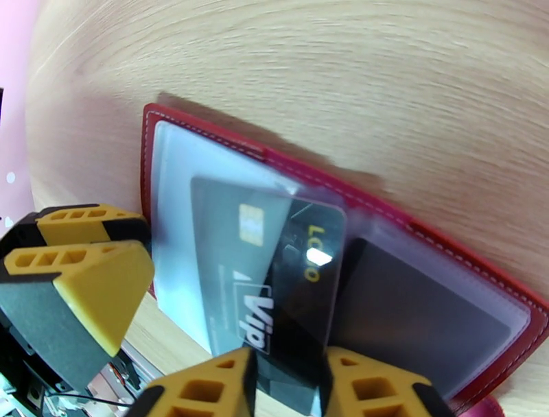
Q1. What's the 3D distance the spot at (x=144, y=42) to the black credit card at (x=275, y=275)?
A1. As the crow flies, the spot at (x=144, y=42) to the black credit card at (x=275, y=275) is 11.1 cm.

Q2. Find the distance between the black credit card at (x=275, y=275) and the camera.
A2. The camera's distance to the black credit card at (x=275, y=275) comes out to 8.1 cm.

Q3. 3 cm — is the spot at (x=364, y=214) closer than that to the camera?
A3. no

